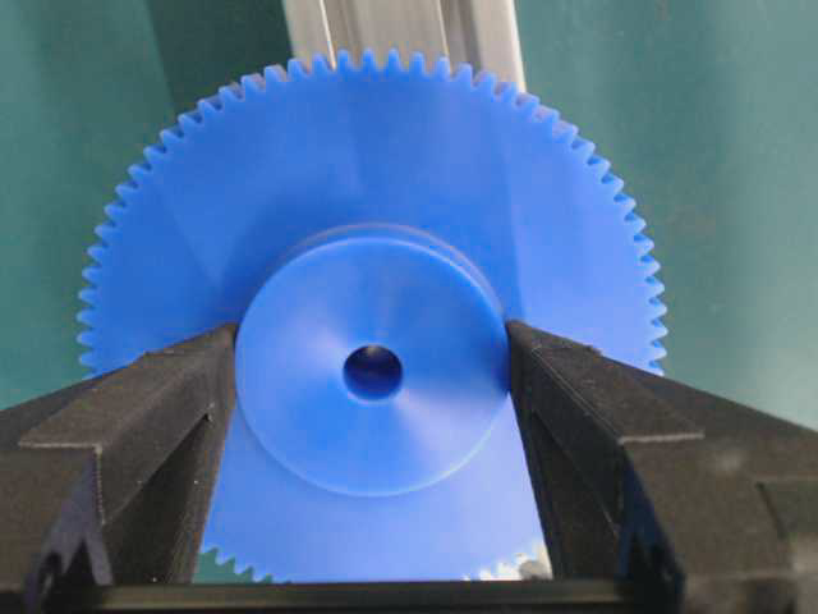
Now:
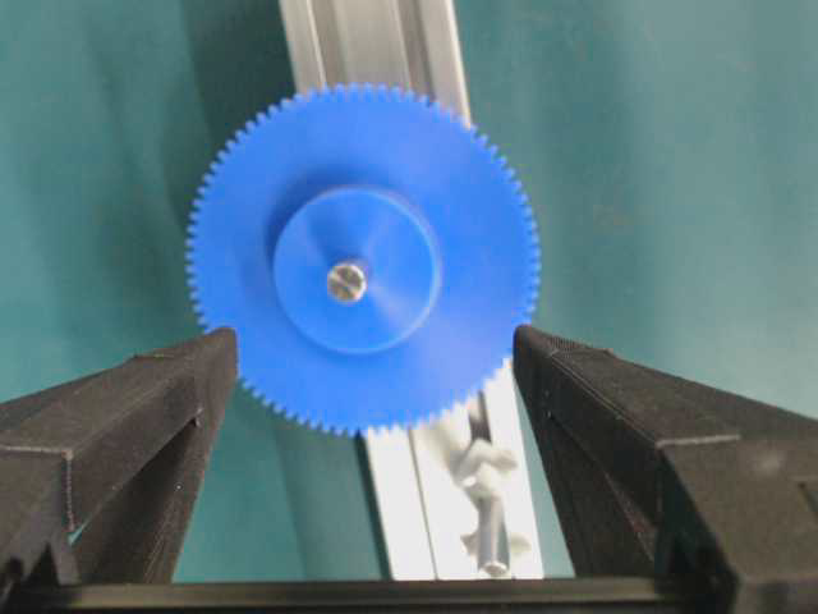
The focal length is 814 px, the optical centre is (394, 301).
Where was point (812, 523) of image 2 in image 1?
on the gripper
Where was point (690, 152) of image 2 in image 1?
[797, 137]
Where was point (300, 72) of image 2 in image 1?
[298, 31]
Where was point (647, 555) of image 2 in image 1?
on the gripper
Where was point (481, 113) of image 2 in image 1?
[536, 84]
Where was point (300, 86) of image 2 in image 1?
[298, 47]
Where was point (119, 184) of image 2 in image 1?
[62, 178]
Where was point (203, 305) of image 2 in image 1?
hidden
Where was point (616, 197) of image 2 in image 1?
[701, 194]
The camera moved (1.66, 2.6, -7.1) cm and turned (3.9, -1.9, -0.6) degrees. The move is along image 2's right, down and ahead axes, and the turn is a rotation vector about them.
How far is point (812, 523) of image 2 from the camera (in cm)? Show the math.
Same point in image 1: it moves with the camera, so can't triangulate
Depth ≈ 8.7 cm
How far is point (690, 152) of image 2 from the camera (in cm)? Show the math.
Same point in image 1: (797, 137)
Lens distortion: small
Corrected for the turn = (797, 137) rotated by (-3.9, 1.9, 0.6) degrees = (828, 196)
Shift in x = 828 - 690 = 138 px
Pixels from centre = 828 - 394 = 434 px
Depth = (focal length * move right - pixels from centre * move ahead) / shift = (814 * 1.66 - 434 * (-7.1)) / 138 = (1351.24 - (-3081.4)) / 138 = 4432.64 / 138 = 32.1 cm
